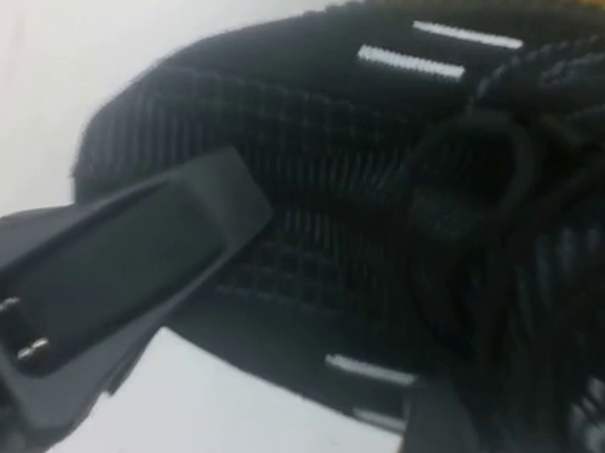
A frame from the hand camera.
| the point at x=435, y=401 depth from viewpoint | 4.3 inches |
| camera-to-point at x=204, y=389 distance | 21.5 inches |
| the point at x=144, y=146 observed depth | 9.6 inches |
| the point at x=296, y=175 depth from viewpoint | 8.9 inches |
